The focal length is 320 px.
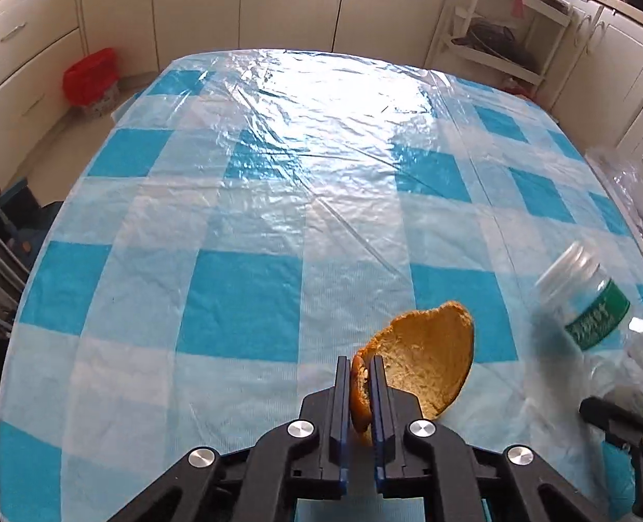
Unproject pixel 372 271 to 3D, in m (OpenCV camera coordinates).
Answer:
(0.025, 0.005, 0.158)

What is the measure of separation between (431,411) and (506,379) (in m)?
0.052

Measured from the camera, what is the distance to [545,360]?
5.26 inches

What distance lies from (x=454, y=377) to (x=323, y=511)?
0.240 feet

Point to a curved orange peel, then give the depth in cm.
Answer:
(427, 357), 11.5 cm

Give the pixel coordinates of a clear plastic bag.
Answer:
[623,176]

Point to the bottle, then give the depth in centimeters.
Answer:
(596, 305), 10.8 centimeters

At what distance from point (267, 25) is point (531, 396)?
4.264 feet

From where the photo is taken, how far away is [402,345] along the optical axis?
0.118 m

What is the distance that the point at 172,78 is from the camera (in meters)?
0.263

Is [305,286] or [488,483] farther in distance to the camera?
[305,286]

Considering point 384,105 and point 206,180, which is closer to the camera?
point 206,180

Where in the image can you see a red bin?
(90, 78)

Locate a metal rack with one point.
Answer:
(503,36)

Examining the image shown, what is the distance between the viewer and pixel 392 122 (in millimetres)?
244

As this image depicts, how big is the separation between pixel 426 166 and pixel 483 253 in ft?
0.257

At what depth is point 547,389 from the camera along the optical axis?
123 mm

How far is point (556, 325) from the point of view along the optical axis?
0.147 m

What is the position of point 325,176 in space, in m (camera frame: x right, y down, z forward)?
(0.002, -0.053, 0.196)

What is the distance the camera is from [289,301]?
14.5 centimetres

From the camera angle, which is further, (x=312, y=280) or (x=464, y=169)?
(x=464, y=169)

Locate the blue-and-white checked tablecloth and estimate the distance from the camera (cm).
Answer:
(264, 197), 18.1 cm

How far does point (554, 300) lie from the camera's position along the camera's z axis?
0.124 metres
